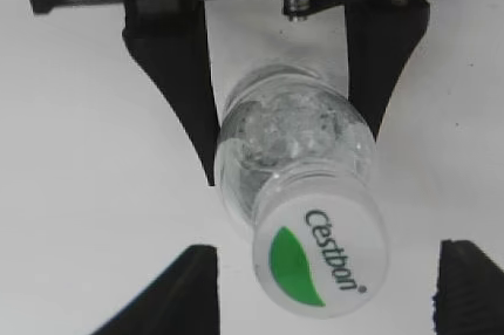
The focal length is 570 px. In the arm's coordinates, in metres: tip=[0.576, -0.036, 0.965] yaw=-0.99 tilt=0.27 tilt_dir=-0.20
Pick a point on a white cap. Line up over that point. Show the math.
White cap: pixel (318, 252)
Spot straight below the gripper: (324, 270)
Offset right in the picture ≈ -0.002 m
Offset up in the picture ≈ 0.005 m
Picture right, in the arm's axes = (cos(yaw), sin(yaw)) = (cos(-0.99), sin(-0.99)) = (0.549, -0.836)
Picture up, in the arm's axes = (-sin(yaw), cos(yaw)) = (0.836, 0.549)
Move = offset right × picture right + offset up × picture up = -0.002 × (0.549, -0.836) + 0.005 × (0.836, 0.549) = (0.003, 0.004) m
New position = tip + move = (0.576, -0.036) + (0.003, 0.004) = (0.579, -0.032) m
Distance to move = √(0.003² + 0.004²) = 0.005 m
Lined up to begin with (within 0.02 m)? 0.005 < 0.02, so yes
